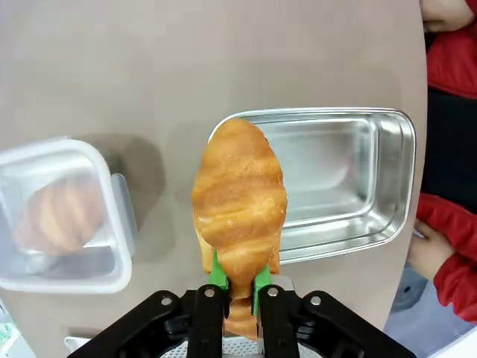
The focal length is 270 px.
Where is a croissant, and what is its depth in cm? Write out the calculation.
Location: (240, 197)
Opposite edges: (194, 223), (281, 233)
Apparent span = √((281 − 194)² + (233 − 223)²) = 88 px
Physical span ≈ 4.1 cm
Depth = focal length × physical span ÷ apparent span = 270 × 4.1 ÷ 88 = 12.6 cm
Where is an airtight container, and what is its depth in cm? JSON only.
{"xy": [112, 277], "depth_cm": 20.7}
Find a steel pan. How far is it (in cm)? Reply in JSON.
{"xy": [387, 180], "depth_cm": 24.8}
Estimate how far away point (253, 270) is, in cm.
11.7
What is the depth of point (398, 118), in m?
0.203
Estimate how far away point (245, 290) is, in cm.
11.9
